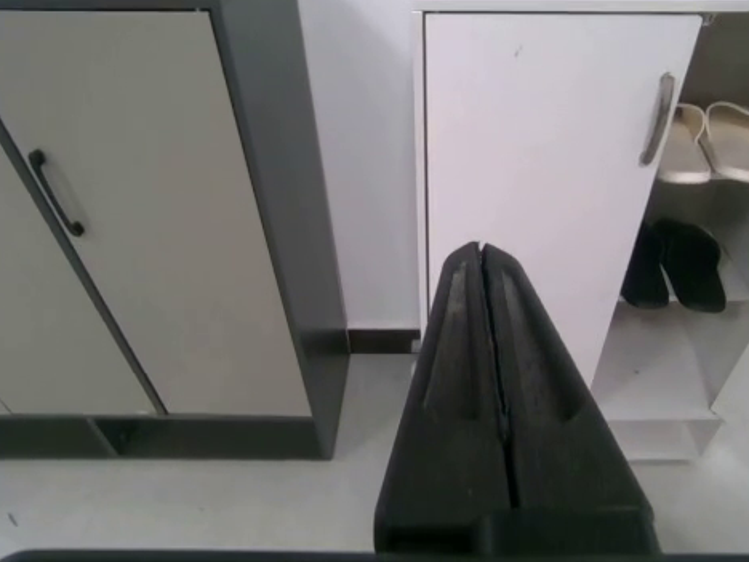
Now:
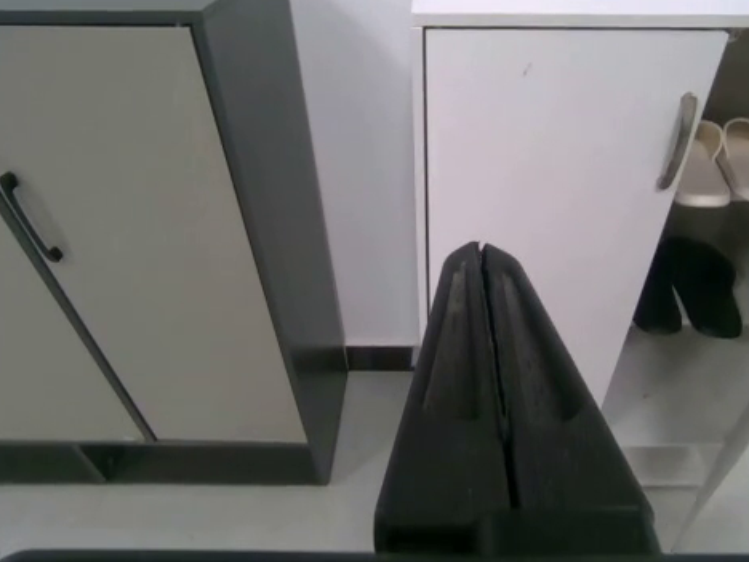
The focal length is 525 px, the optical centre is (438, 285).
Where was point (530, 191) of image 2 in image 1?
[523, 167]
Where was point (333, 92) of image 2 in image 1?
[337, 80]
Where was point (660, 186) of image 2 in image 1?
[642, 161]
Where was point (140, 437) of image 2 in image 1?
[152, 411]
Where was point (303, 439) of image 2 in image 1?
[308, 413]
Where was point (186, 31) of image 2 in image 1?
[205, 15]
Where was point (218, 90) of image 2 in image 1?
[233, 72]
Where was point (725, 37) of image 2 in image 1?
[699, 21]
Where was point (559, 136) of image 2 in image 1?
[549, 115]
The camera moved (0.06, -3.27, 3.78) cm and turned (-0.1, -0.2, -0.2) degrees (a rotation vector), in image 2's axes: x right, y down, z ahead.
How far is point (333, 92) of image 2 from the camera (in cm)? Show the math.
Match in image 1: (337, 80)
Lens distortion: small
Corrected for the turn = (337, 80) rotated by (0.1, 0.2, 0.2) degrees = (340, 79)
Disparity in y = 79 − 92 = -13 px
Pixels from centre = 79 − 285 = -206 px
Depth = (focal length × move down − pixels from centre × move ahead) / disparity = (525 × (-3.27) − (-206) × 3.78) / (-13) = (-1716.75 − (-778.68)) / (-13) = -938.07 / (-13) = 72.2 cm
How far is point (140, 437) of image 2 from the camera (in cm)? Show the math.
Match in image 1: (152, 411)
Lens distortion: small
Corrected for the turn = (152, 411) rotated by (0.1, 0.2, 0.2) degrees = (154, 409)
Disparity in y = 409 − 437 = -28 px
Pixels from centre = 409 − 285 = 124 px
Depth = (focal length × move down − pixels from centre × move ahead) / disparity = (525 × (-3.27) − 124 × 3.78) / (-28) = (-1716.75 − 468.72) / (-28) = -2185.47 / (-28) = 78.1 cm
